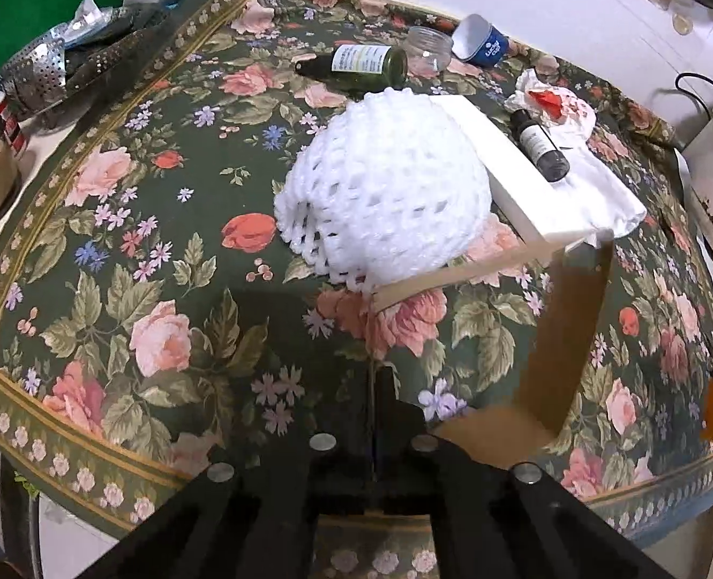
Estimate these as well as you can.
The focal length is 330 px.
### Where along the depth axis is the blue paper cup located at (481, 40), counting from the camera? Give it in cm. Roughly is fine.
28 centimetres

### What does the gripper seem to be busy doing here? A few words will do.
Handling a brown, cardboard-like piece

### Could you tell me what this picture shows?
A black gripper is at a brown, cardboard-like piece over a table with a flowery dark green cloth, where a white mesh-like item, bottles and other small things are lying.

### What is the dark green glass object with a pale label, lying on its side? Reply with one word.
Bottle

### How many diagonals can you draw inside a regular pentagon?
A regular pentagon has five diagonals.

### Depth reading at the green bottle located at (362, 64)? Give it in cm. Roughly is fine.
19 centimetres

